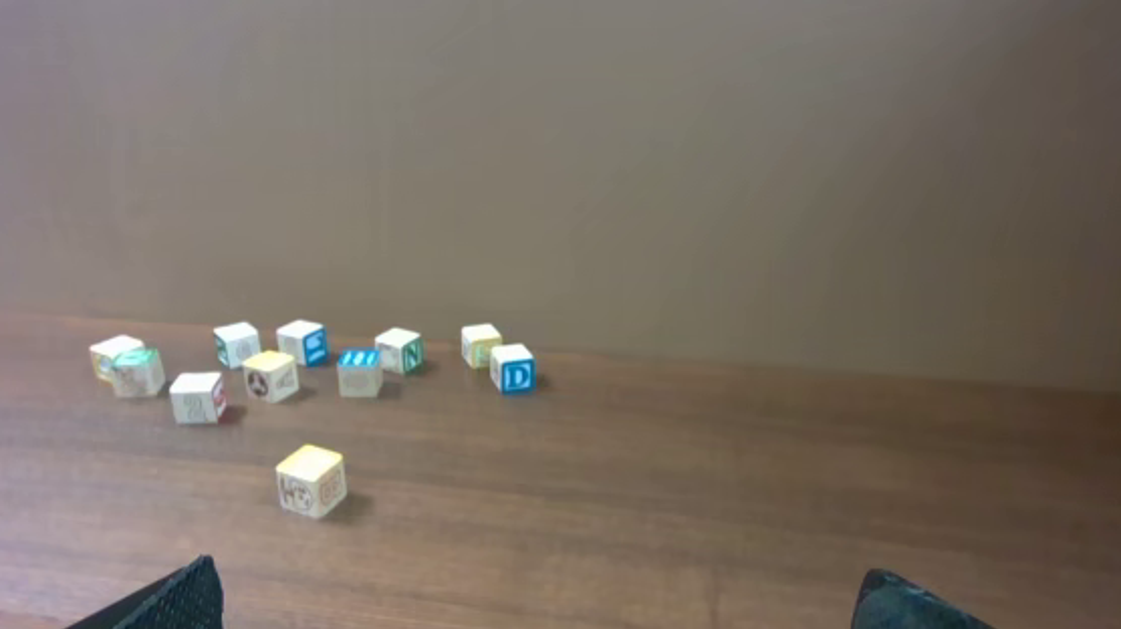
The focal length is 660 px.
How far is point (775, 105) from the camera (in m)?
0.530
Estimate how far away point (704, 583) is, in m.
0.360
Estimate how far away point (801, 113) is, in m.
0.530
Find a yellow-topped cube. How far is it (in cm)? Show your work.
Position in the image: (269, 365)
Edges: (244, 380), (294, 373)
Size in the image = √((294 − 244)² + (380 − 373)²) = 50 px
True size ≈ 3.9 cm
Distance from the camera = focal length × true size / size in the image = 660 × 3.9 / 50 = 51.5 cm
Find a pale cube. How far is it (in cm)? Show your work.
Position in the image: (309, 472)
Edges: (311, 446), (311, 517)
Size in the image = 517 − 446 = 71 px
True size ≈ 4.3 cm
Distance from the camera = focal length × true size / size in the image = 660 × 4.3 / 71 = 40.0 cm
